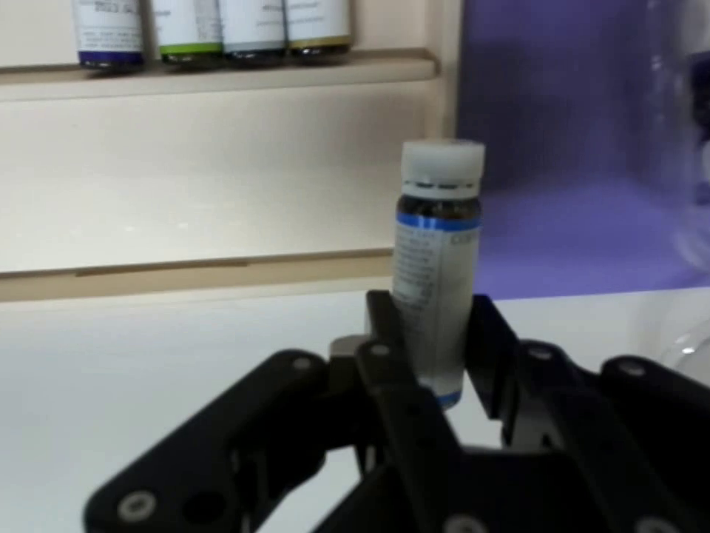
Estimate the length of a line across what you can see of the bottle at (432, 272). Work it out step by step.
Real size ≈ 2.3 cm
Opposite edges: (393, 270), (473, 276)
Size in the image = √((473 − 393)² + (276 − 270)²) = 80 px
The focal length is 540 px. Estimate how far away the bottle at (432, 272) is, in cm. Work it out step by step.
Depth = focal length × real size ÷ size in the image = 540 × 2.3 ÷ 80 = 15.5 cm
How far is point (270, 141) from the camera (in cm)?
23.7
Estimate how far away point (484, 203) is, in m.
0.251
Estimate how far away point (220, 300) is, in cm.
26.8
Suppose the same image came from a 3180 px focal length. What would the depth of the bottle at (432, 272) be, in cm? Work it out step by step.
Depth = focal length × real size ÷ size in the image = 3180 × 2.3 ÷ 80 = 91.4 cm
